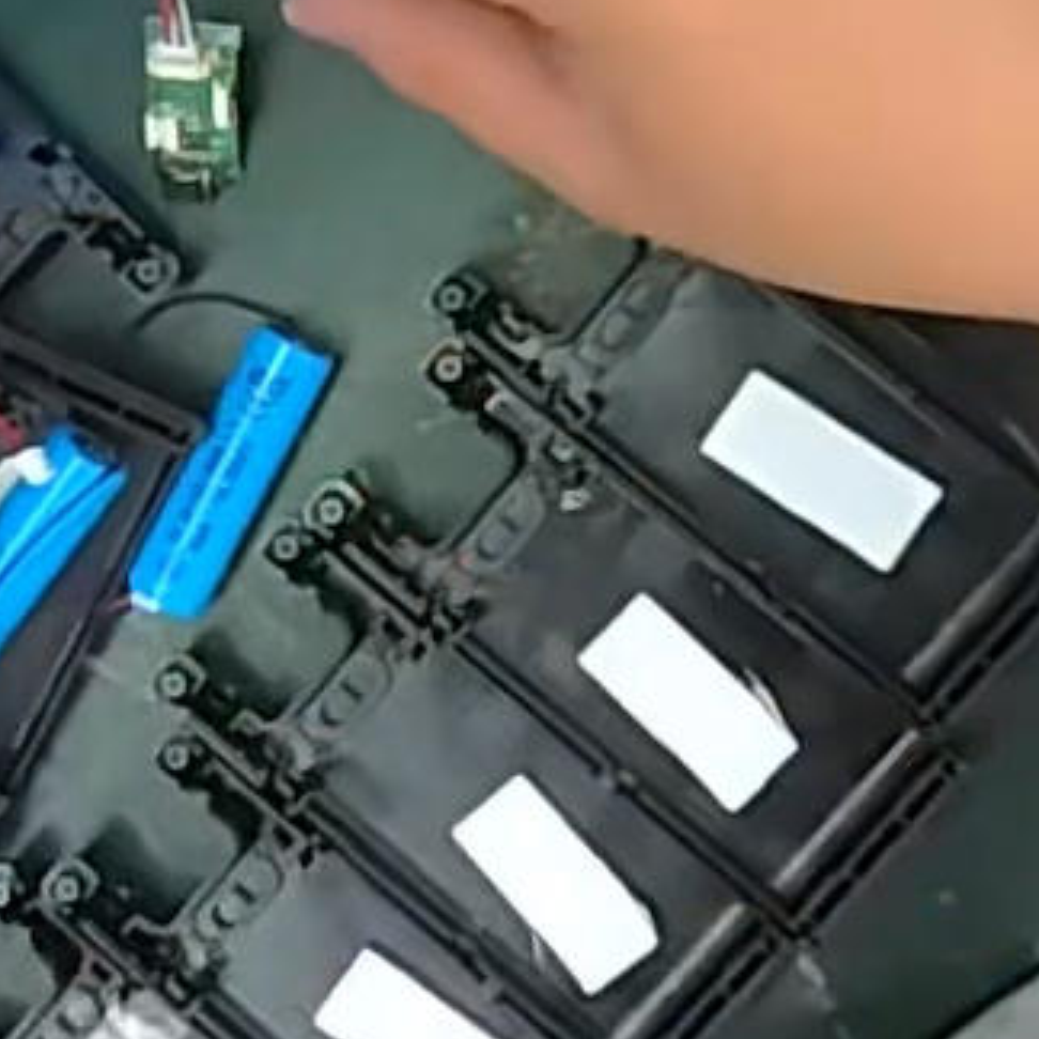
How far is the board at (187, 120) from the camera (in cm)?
29.3
